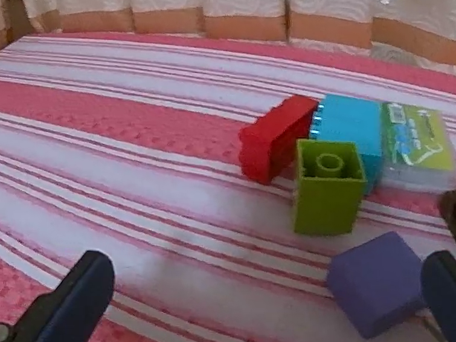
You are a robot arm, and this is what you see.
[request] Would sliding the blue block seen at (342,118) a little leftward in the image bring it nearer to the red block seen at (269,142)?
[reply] yes
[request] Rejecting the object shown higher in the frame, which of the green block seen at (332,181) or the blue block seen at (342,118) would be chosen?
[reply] the green block
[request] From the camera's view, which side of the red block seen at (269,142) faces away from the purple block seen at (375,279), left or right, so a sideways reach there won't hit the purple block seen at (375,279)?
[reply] left
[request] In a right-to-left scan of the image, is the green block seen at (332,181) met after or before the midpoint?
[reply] before
